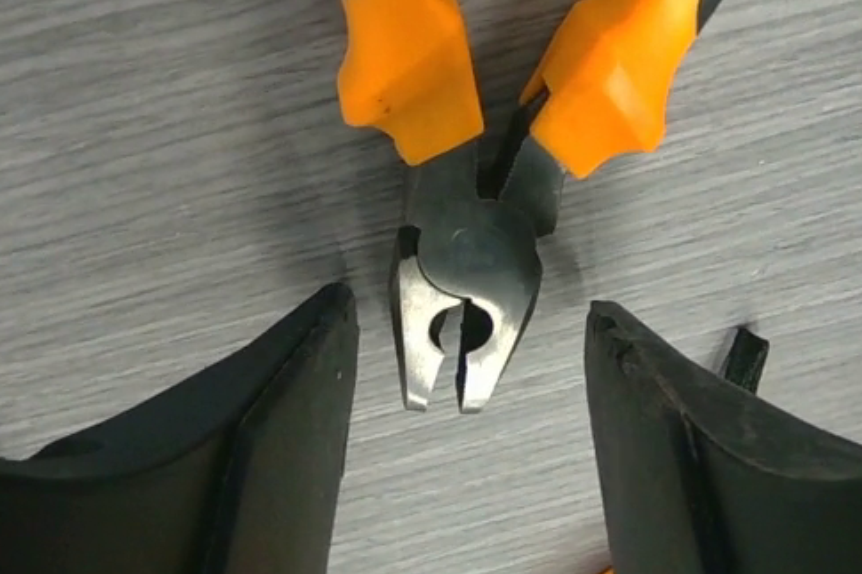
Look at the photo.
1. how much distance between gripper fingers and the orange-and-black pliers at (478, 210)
0.033 m.
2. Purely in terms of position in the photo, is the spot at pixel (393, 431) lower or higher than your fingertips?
Lower.
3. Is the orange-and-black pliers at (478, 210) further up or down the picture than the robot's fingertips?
Up.
